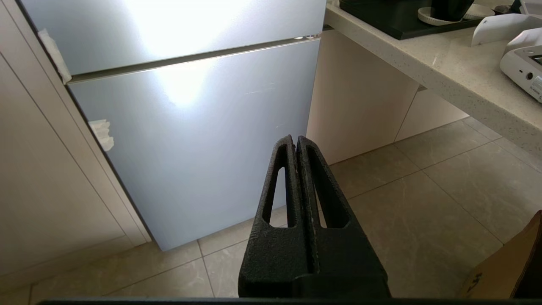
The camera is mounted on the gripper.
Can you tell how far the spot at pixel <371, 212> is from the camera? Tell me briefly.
About 1.25 m.
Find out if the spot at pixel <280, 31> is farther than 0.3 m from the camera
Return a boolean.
true
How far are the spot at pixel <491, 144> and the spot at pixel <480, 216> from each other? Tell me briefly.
Roughly 0.56 m in a straight line.
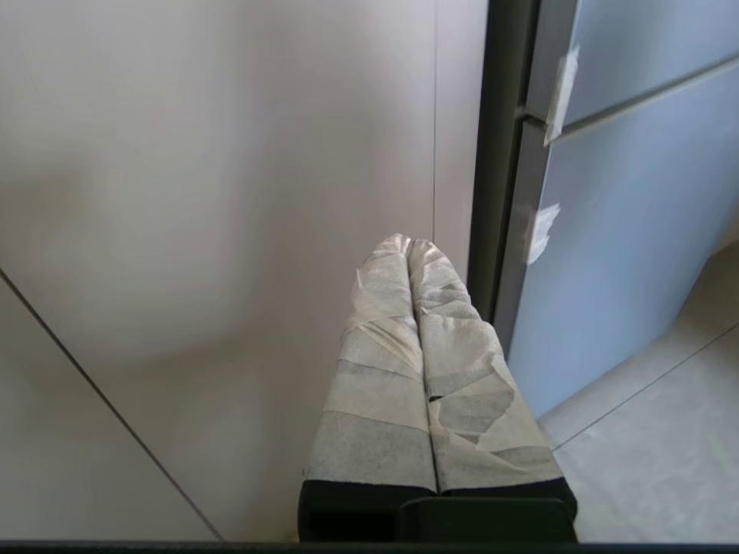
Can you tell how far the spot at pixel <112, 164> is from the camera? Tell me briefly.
About 0.42 m.
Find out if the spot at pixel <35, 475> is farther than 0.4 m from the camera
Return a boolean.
true
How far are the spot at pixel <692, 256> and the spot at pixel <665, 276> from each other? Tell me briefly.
Roughly 0.08 m in a straight line.
